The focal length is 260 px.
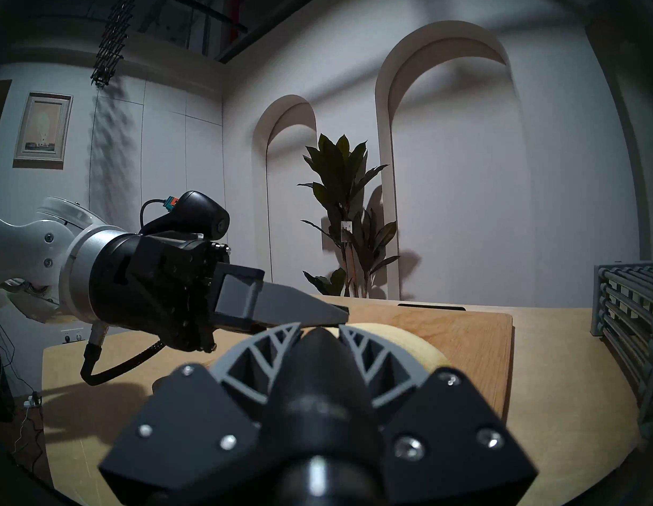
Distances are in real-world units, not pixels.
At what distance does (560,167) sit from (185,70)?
3062 mm

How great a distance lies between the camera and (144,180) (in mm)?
1986

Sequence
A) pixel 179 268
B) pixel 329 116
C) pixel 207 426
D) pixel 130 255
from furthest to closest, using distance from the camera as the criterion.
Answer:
pixel 329 116 → pixel 130 255 → pixel 179 268 → pixel 207 426

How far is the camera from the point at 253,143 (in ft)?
7.709

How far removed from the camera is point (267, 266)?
2493 millimetres

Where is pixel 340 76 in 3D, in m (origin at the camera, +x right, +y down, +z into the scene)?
(0.105, -1.248, 1.725)

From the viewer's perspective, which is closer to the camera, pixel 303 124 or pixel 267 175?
pixel 303 124

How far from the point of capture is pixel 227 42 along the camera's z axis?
298.8 cm

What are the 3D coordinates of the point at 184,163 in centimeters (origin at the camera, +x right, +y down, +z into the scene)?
(-130.9, -83.5, 225.8)

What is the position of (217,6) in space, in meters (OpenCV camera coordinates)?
(-1.557, -3.596, 3.028)

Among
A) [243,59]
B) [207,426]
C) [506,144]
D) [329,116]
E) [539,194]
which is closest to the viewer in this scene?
[207,426]

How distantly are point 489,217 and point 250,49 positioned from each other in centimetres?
265.8

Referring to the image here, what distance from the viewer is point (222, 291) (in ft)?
0.524

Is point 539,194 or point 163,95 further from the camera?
point 163,95

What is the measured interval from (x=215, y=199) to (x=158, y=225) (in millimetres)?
2525

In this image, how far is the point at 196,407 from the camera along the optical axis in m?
0.062

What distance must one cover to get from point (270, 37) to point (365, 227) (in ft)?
6.822

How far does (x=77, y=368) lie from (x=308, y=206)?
2026 millimetres

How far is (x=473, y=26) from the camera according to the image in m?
1.210

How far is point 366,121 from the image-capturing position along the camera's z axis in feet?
5.356

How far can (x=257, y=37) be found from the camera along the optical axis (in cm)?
236.2

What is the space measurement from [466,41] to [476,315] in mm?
1869

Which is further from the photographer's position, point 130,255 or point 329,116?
point 329,116
